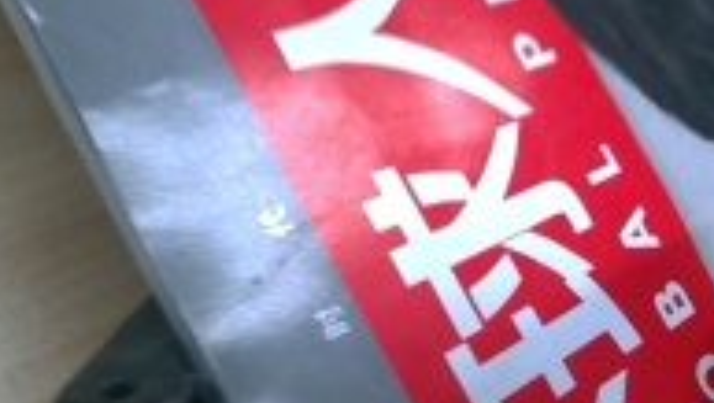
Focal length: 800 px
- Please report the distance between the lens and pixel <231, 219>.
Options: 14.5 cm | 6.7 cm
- 6.7 cm
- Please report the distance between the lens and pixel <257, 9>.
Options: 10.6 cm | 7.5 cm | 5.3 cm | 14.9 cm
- 7.5 cm
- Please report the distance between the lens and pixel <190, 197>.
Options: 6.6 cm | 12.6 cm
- 6.6 cm
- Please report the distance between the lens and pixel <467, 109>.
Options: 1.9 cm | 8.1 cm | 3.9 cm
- 8.1 cm
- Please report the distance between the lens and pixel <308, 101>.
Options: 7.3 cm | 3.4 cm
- 7.3 cm
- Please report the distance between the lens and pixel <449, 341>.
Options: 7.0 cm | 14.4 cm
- 7.0 cm
